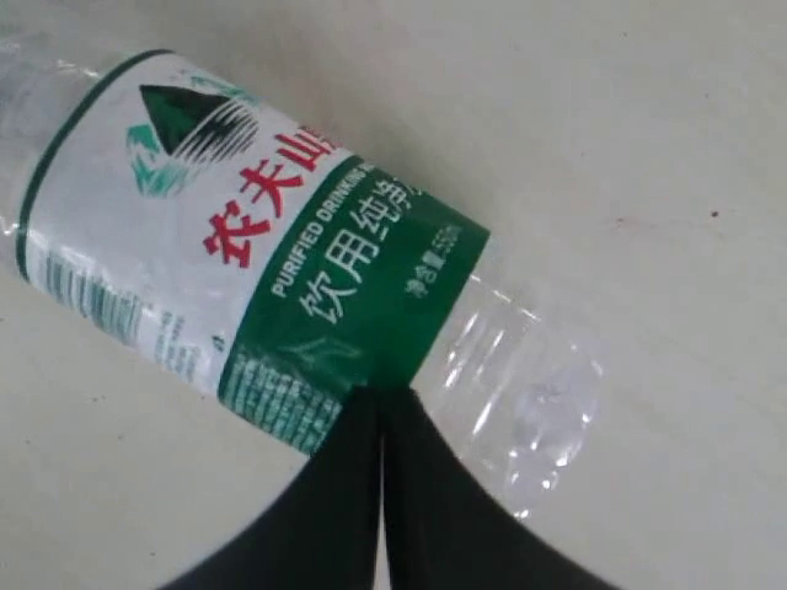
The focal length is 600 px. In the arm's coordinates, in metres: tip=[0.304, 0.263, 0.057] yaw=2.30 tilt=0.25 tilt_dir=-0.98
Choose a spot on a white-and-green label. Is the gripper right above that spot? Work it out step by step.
White-and-green label: at (247, 246)
Going straight down, the gripper lands at: (437, 317)
Error right in the picture ~ -0.032 m
Error up in the picture ~ 0.034 m
Picture right, in the arm's axes = (cos(yaw), sin(yaw)) = (cos(2.30), sin(2.30)) = (-0.666, 0.746)
Picture up, in the arm's axes = (-sin(yaw), cos(yaw)) = (-0.746, -0.666)
Move = error right * picture right + error up * picture up = -0.032 * (-0.666, 0.746) + 0.034 * (-0.746, -0.666) = (-0.004, -0.047) m
Target = tip + move = (0.304, 0.263) + (-0.004, -0.047) = (0.300, 0.216) m
Length of the move = sqrt((-0.004)**2 + (-0.047)**2) = 0.047 m
Lined up (within 0.02 m)? 0.047 >= 0.02, so no
